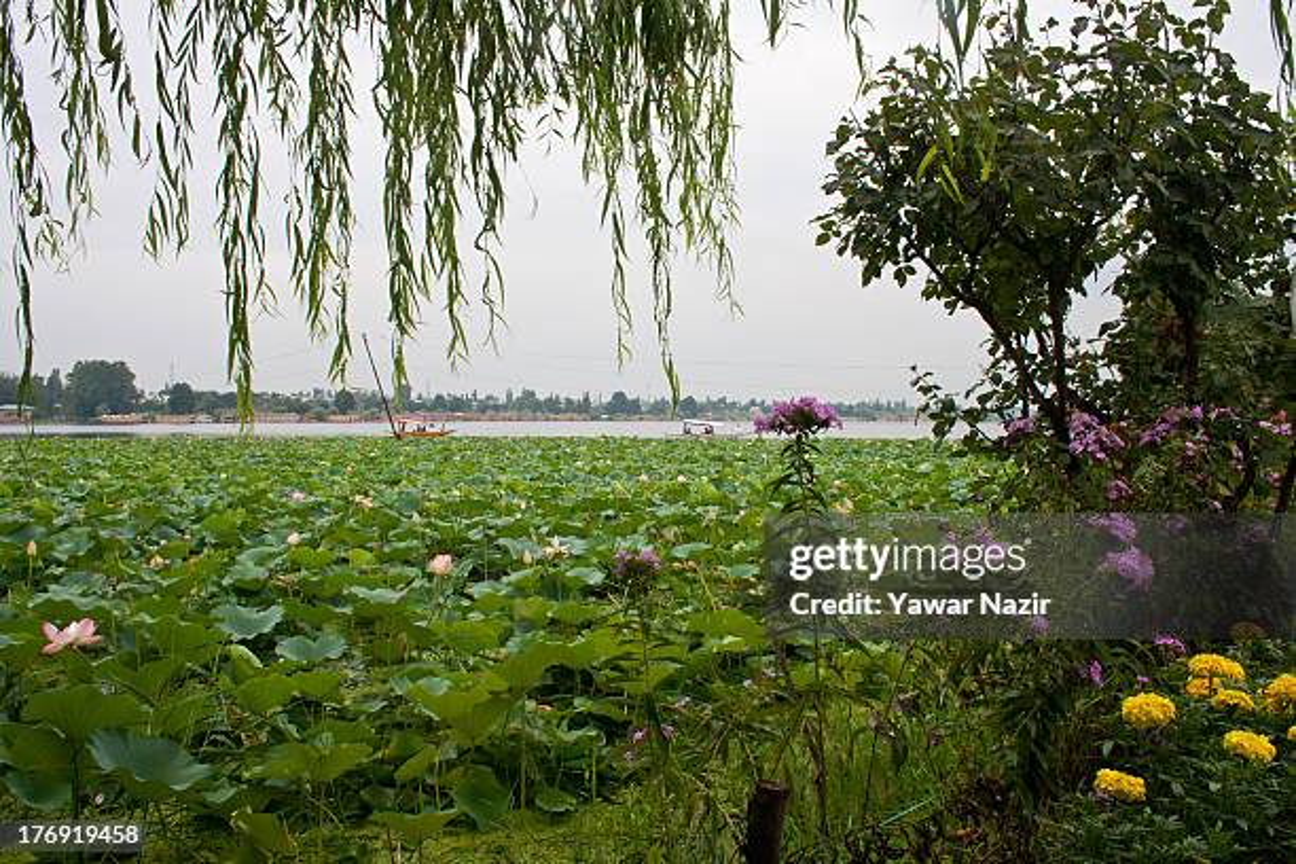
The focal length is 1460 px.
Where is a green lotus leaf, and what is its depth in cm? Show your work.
Pixel: (147, 759)
Edge pixels: (90, 742), (210, 776)
Size in pixels = sqrt((210 - 90)^2 + (776 - 742)^2) = 125 px
Physical size ≈ 40.0 cm
Depth = focal length * physical size / size in pixels = 1460 * 40.0 / 125 = 467.2 cm
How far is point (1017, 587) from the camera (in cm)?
575.2
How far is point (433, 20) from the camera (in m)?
4.14
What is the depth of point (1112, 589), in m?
5.62
